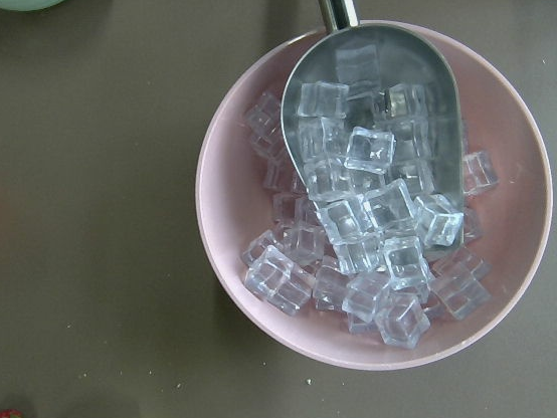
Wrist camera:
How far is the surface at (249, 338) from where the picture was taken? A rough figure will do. about 351 mm
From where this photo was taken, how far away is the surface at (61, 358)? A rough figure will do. about 355 mm
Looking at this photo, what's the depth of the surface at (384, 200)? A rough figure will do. about 267 mm
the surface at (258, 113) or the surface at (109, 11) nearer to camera the surface at (258, 113)
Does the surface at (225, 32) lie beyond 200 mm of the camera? yep
